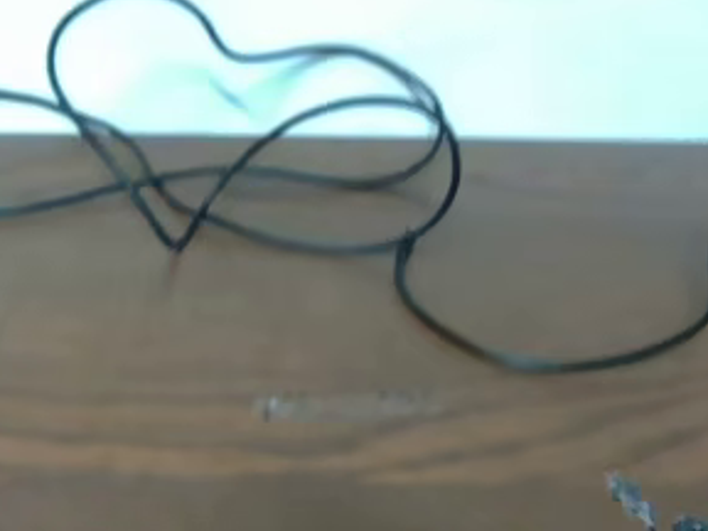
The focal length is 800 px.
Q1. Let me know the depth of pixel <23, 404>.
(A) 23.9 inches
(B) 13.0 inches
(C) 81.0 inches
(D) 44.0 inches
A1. B

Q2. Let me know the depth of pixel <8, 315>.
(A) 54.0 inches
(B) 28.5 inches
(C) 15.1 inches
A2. C

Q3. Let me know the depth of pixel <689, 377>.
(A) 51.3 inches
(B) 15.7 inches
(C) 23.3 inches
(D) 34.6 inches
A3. B

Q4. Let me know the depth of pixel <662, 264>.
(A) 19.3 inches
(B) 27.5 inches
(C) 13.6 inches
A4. A

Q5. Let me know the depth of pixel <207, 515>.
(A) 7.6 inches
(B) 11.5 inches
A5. B

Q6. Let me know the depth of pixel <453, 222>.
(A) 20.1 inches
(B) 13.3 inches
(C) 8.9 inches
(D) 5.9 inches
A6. A

